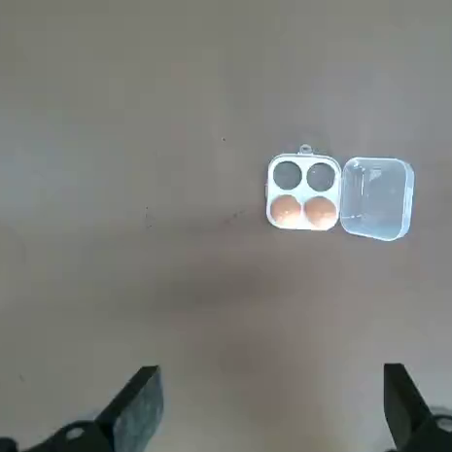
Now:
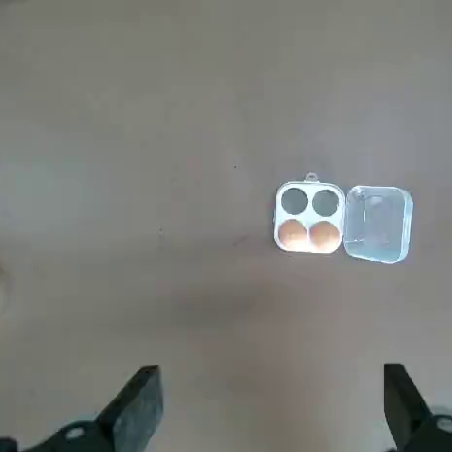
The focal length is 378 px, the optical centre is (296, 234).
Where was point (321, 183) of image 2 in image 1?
[315, 155]
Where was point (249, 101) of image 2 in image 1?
[237, 67]
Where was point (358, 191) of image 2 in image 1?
[355, 164]
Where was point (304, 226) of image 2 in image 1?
[298, 203]
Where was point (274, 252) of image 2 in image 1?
[268, 230]
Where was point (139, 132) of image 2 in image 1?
[119, 103]
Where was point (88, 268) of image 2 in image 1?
[72, 250]
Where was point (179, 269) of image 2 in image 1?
[167, 249]
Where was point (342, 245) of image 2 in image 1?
[339, 222]
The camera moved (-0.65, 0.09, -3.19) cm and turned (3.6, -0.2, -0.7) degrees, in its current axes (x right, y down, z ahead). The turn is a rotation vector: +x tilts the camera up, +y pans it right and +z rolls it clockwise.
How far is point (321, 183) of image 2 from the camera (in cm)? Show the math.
Same point in image 1: (315, 155)
Lens distortion: small
With the camera's turn undone = (315, 155) rotated by (-3.6, 0.2, 0.7) degrees = (317, 180)
Disparity in x = 317 - 321 = -4 px, too small to triangulate
Depth ≈ 55.5 cm
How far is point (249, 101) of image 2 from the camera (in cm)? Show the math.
Same point in image 1: (237, 67)
Lens distortion: small
With the camera's turn undone = (237, 67) rotated by (-3.6, 0.2, 0.7) degrees = (242, 94)
Disparity in x = 242 - 249 = -7 px, too small to triangulate
Depth ≈ 56.7 cm
